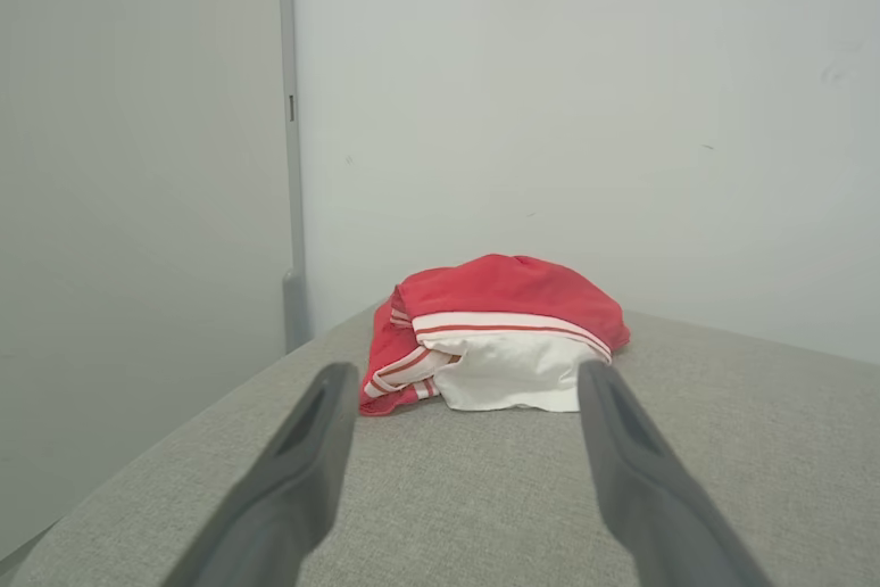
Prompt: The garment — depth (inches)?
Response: 15.0 inches.

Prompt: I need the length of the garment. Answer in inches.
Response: 8.0 inches.

